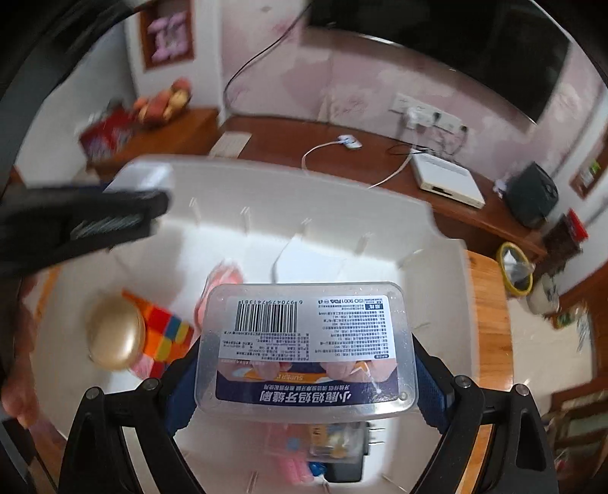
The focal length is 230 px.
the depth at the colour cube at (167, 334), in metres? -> roughly 0.134 m
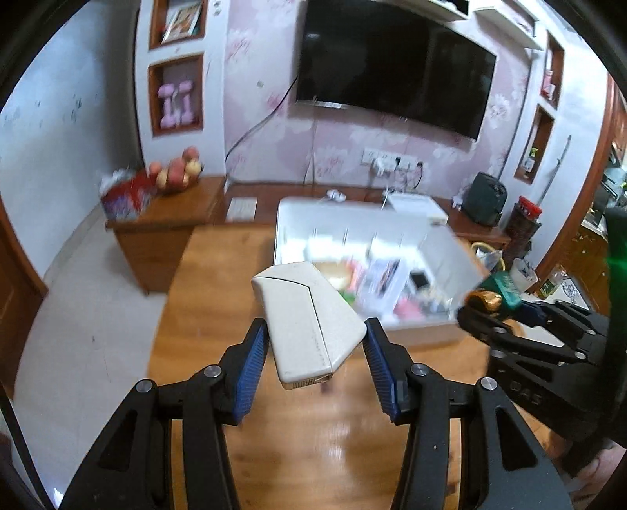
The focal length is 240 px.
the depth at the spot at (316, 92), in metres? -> roughly 0.885 m
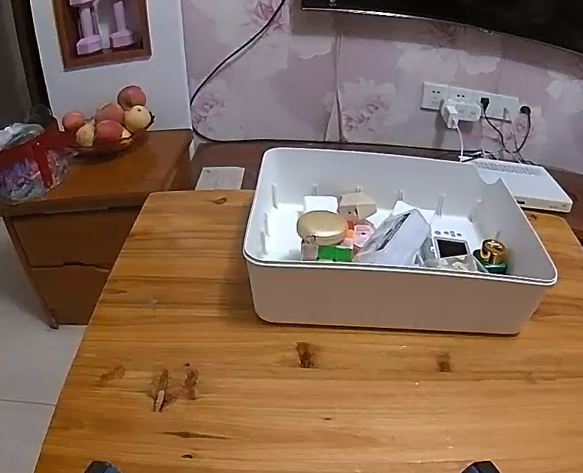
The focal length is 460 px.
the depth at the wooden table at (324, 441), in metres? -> roughly 0.349 m
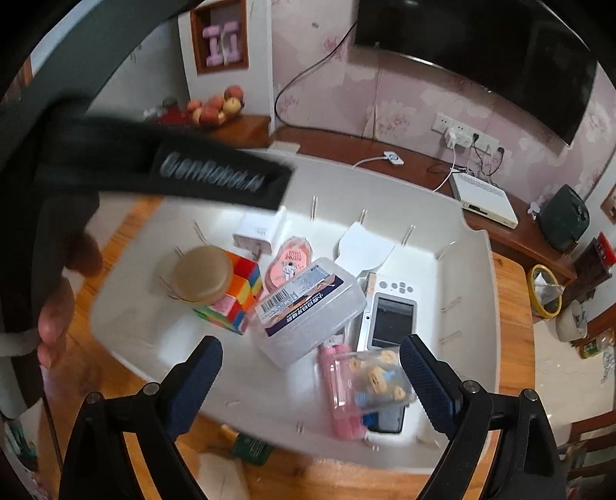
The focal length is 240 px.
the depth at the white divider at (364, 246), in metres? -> roughly 0.247 m
